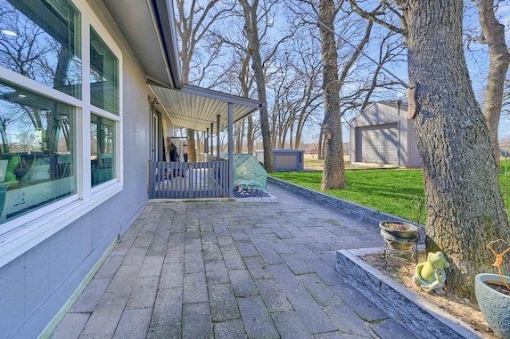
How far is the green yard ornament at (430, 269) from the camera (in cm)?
178.4
